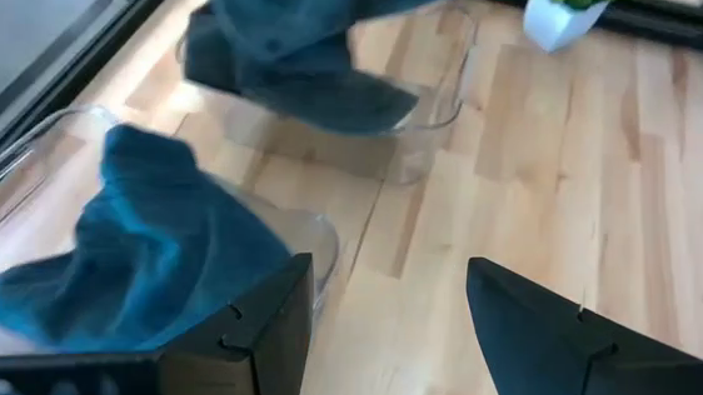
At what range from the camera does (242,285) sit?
0.289 m

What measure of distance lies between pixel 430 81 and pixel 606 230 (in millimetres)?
261

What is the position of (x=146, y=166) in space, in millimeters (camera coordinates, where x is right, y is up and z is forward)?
(-144, 22, 287)

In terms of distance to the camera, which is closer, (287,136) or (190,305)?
(190,305)

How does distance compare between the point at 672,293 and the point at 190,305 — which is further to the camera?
the point at 672,293

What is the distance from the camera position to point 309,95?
1.069 ft

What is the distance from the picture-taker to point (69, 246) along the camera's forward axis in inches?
14.95

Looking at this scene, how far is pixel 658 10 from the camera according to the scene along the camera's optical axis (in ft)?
1.822

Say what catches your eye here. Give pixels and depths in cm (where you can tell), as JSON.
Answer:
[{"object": "blue hat", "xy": [161, 241], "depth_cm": 27.2}, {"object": "small potted plant", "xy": [568, 0], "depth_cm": 46.4}, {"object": "held hat", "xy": [312, 61]}]

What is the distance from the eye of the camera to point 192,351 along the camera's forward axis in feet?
0.190

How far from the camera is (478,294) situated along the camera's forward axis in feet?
0.320

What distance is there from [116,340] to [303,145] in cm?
25.8

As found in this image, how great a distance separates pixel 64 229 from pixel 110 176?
167mm

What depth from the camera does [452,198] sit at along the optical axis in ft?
1.387

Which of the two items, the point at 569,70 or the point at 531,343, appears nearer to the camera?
the point at 531,343

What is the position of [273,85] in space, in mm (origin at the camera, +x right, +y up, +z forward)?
(-62, 89, 323)

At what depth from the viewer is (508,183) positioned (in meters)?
0.434
